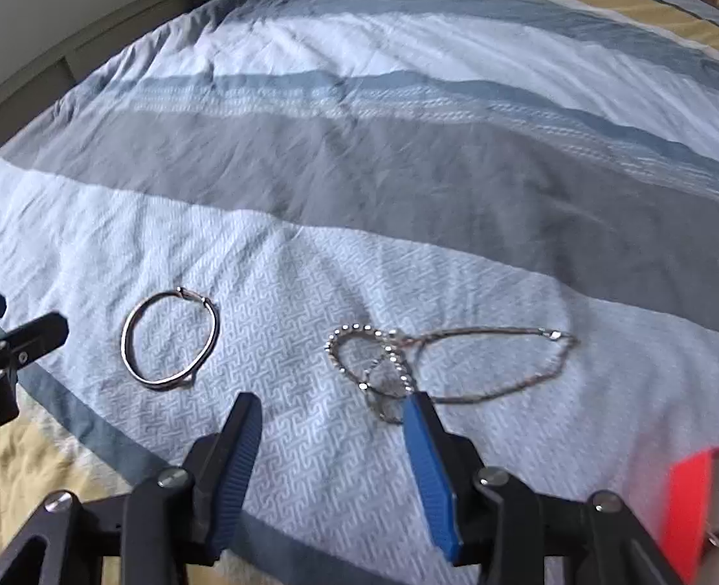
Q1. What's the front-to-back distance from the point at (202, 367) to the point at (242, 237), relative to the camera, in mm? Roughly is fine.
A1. 59 mm

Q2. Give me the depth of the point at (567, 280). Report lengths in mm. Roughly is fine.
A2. 222 mm

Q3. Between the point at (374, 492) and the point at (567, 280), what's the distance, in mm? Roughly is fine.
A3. 166 mm

